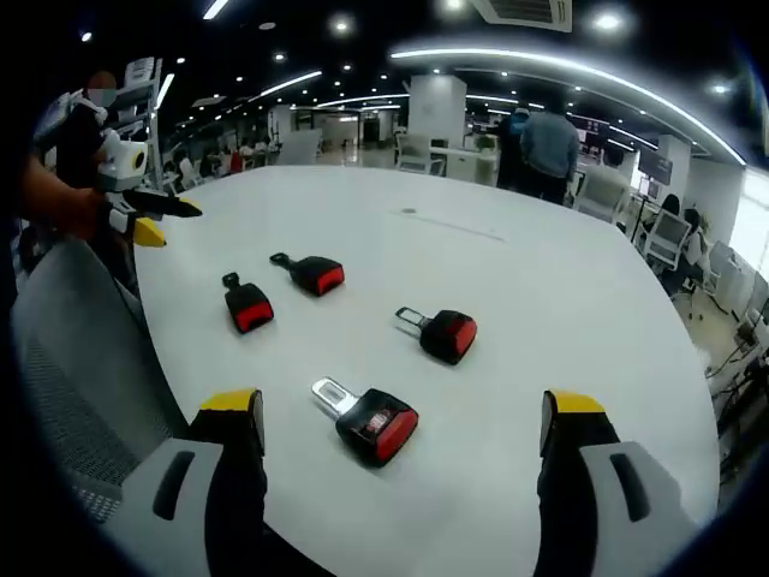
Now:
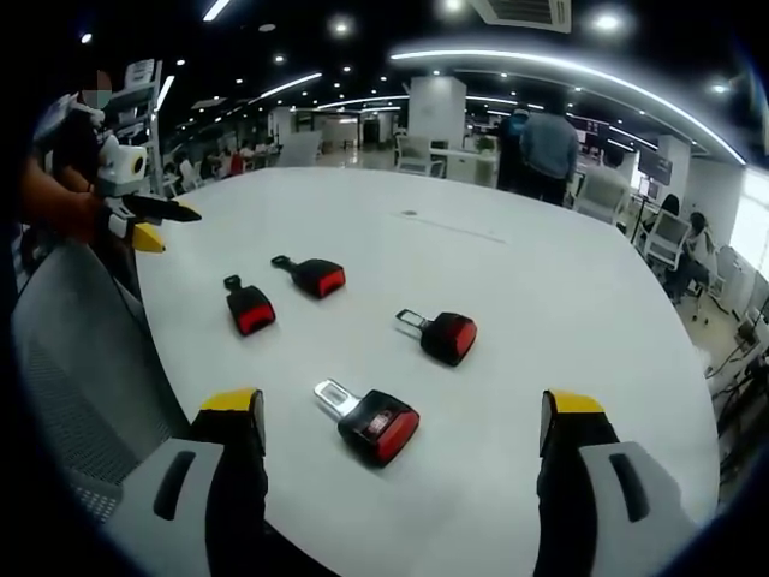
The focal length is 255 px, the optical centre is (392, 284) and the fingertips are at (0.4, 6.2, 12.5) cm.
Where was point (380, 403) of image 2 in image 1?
[378, 402]
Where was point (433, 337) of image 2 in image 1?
[432, 335]
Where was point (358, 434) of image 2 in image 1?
[356, 433]
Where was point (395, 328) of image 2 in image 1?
[394, 326]
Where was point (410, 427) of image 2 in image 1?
[409, 426]
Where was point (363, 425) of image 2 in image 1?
[361, 424]
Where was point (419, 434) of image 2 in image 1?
[419, 433]
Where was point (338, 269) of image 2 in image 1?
[337, 267]
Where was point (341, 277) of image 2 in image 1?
[340, 274]
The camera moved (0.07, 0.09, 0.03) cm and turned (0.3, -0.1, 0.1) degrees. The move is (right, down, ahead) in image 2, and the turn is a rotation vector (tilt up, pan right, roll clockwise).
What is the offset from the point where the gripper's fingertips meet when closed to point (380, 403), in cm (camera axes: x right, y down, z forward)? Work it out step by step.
Match in image 1: (378, 402)
Lens distortion: small
Without the rotation = (378, 402) rotated by (-0.3, 0.1, -0.1) degrees = (379, 404)
Parallax in x = 379 - 380 = -1 px, too small to triangulate
Depth by eye ≈ 17.7 cm
Right of the camera ≈ -0.9 cm
Down from the camera ≈ 8.9 cm
Offset = (right, down, depth) - fingertips = (-0.9, 8.9, 17.7) - (0.4, 6.2, 12.5) = (-1.3, 2.7, 5.2) cm
If I closed now, would that point be between the fingertips? no
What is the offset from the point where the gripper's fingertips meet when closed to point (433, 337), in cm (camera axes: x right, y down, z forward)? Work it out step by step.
Match in image 1: (432, 335)
Lens distortion: small
Without the rotation = (432, 335) rotated by (-0.3, 0.1, -0.1) degrees = (433, 336)
Parallax in y = 336 - 337 = -1 px, too small to triangulate
Depth by eye ≈ 24.7 cm
Right of the camera = (x - centre x) · depth / focal length = (433 - 392) · 24.7 / 255 = 4.0 cm
Down from the camera = (y - centre y) · depth / focal length = (337 - 284) · 24.7 / 255 = 5.1 cm
Offset = (right, down, depth) - fingertips = (4.0, 5.1, 24.7) - (0.4, 6.2, 12.5) = (3.6, -1.1, 12.2) cm
If I closed now, would that point be between the fingertips? no
